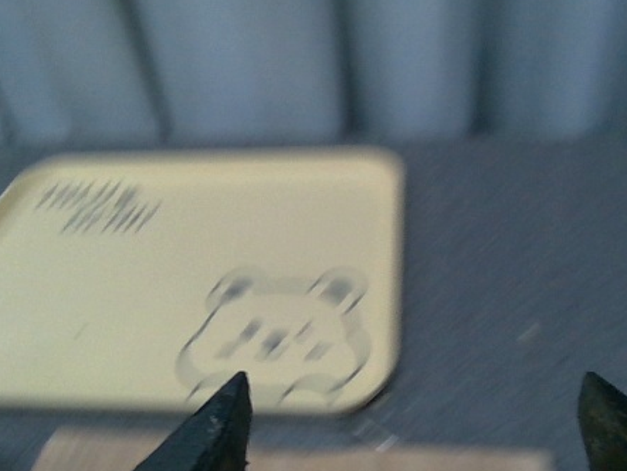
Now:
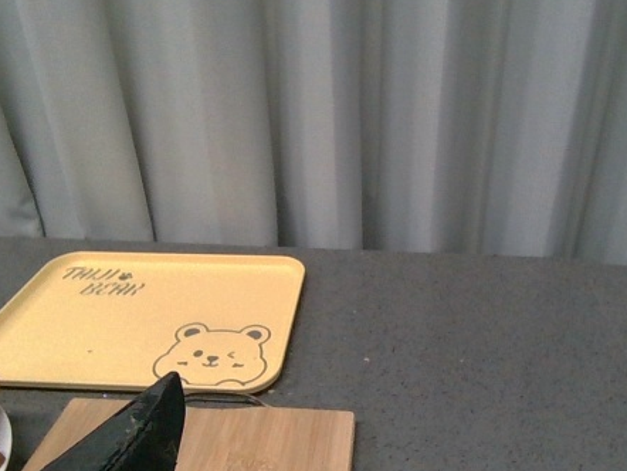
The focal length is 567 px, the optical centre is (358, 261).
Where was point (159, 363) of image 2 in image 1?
[187, 355]
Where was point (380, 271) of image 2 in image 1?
[512, 169]
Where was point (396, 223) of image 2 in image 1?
[526, 90]
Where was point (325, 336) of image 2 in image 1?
[452, 292]
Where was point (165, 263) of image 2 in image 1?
[184, 172]
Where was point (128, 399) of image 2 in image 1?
[144, 427]
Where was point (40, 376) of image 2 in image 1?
[2, 386]
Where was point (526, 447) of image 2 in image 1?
out of view
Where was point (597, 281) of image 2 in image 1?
out of view
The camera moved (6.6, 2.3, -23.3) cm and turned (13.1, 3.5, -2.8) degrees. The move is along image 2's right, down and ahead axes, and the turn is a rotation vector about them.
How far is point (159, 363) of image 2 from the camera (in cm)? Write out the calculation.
In image 1: (187, 355)
Lens distortion: small
Corrected for the turn = (187, 355) rotated by (-13.1, -3.5, 2.8) degrees = (127, 489)
Disparity in y = 489 - 363 = 126 px
Pixels from centre = 489 - 261 = 228 px
Depth = (focal length × move down - pixels from centre × move ahead) / disparity = (567 × 2.3 - 228 × (-23.3)) / 126 = (1304.1 - (-5312.4)) / 126 = 6616.5 / 126 = 52.5 cm
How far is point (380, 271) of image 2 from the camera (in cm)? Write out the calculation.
In image 1: (512, 169)
Lens distortion: small
Corrected for the turn = (512, 169) rotated by (-13.1, -3.5, 2.8) degrees = (475, 306)
Disparity in x = 475 - 380 = 95 px
Pixels from centre = 475 - 358 = 117 px
Depth = (focal length × move right - pixels from centre × move ahead) / disparity = (567 × 6.6 - 117 × (-23.3)) / 95 = (3742.2 - (-2726.1)) / 95 = 6468.3 / 95 = 68.1 cm
